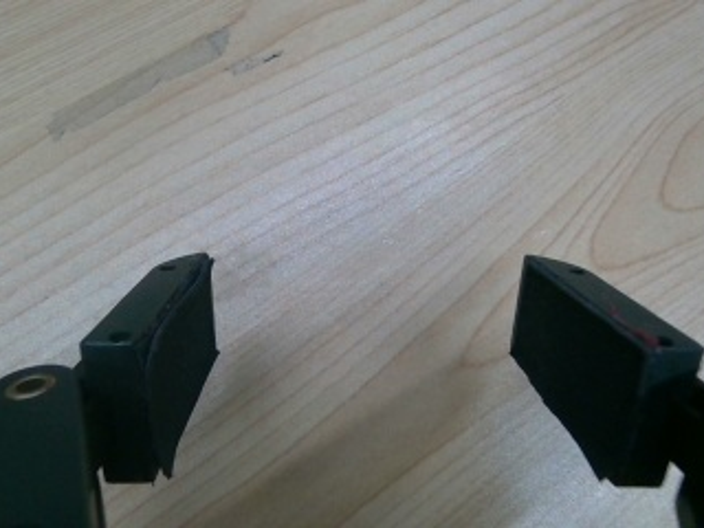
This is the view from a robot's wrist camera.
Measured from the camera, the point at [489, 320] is 12.2 centimetres away.
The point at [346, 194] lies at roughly 13.2 centimetres from the camera.
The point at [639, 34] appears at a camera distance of 16.1 centimetres.
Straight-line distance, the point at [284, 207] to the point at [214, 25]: 7.1 centimetres.
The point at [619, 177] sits 14.1 centimetres from the camera.
